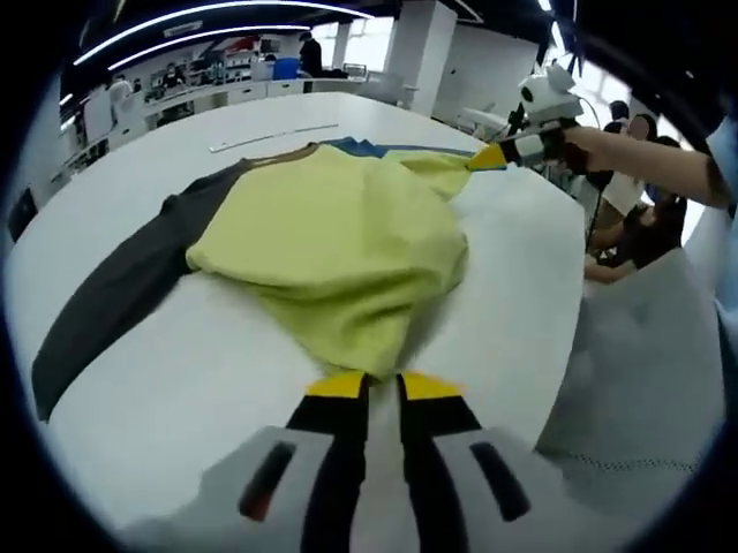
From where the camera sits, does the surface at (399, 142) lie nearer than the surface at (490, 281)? No
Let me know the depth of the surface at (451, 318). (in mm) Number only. 179
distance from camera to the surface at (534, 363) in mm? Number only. 159
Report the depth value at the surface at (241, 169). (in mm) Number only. 267
